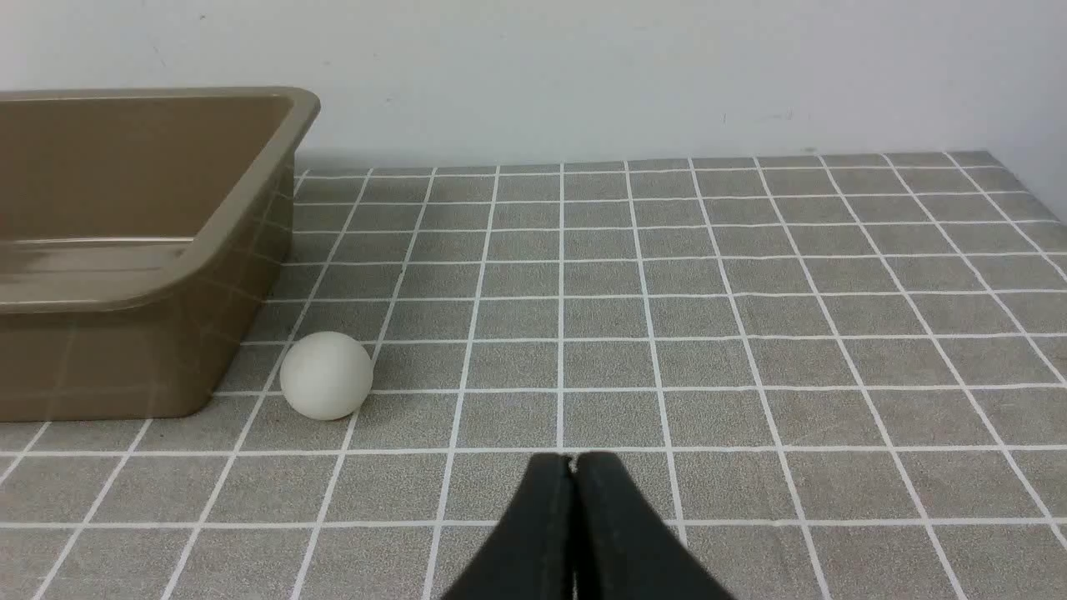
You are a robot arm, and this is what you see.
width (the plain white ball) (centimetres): 4
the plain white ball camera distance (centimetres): 33
